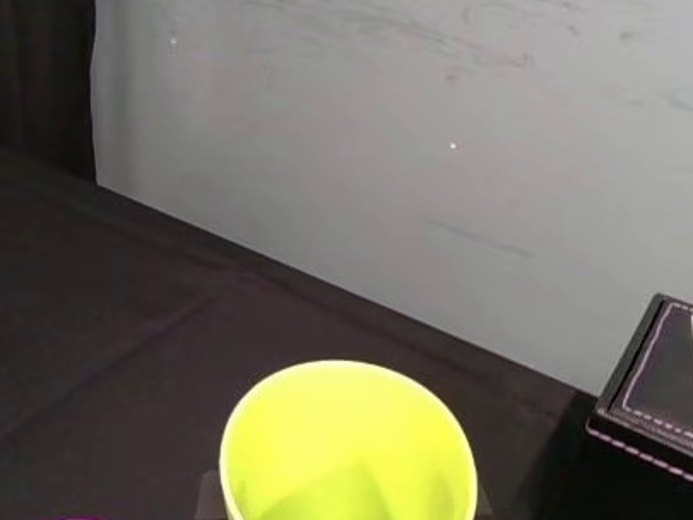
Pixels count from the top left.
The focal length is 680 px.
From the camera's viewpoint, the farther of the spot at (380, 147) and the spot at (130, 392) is the spot at (380, 147).
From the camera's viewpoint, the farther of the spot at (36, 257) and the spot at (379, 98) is the spot at (379, 98).
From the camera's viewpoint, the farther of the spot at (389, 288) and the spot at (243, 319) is the spot at (389, 288).
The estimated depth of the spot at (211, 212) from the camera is 0.931 m.
